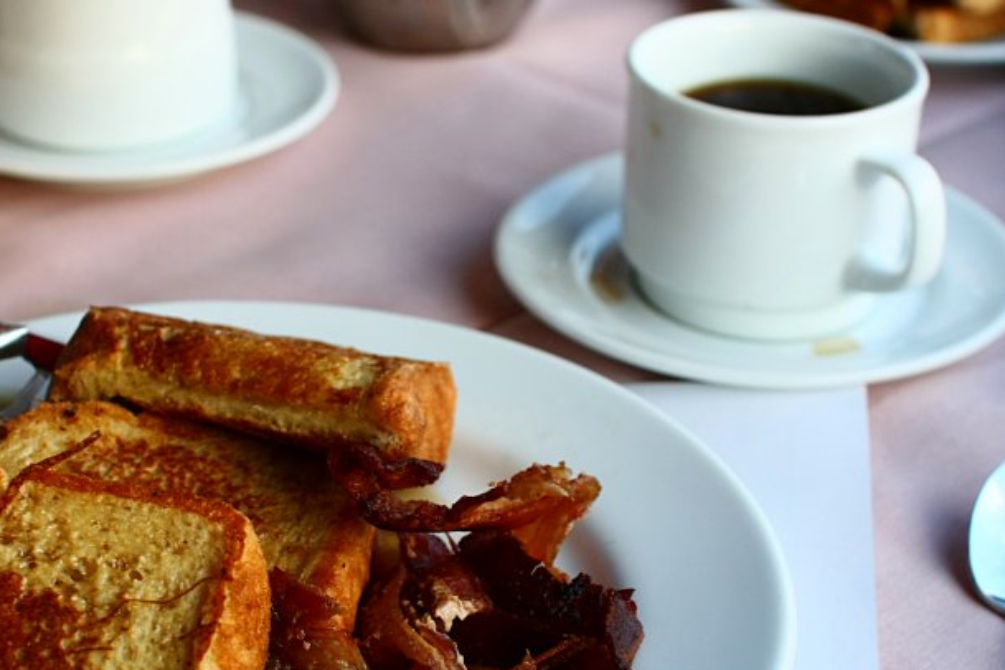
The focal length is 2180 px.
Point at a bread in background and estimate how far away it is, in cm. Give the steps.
Pixel: (261, 383)
Endpoints: (63, 350), (452, 416)
Apparent span = √((452 − 63)² + (416 − 350)²) = 395 px
Physical span ≈ 9.4 cm
Distance = focal length × physical span ÷ apparent span = 2180 × 9.4 ÷ 395 = 51.9 cm
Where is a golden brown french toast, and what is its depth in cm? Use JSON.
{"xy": [27, 619], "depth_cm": 45.6}
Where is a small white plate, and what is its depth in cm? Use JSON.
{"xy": [644, 337], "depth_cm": 60.4}
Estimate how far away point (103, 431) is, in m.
0.53
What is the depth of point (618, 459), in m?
0.52
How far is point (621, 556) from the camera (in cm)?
49.7
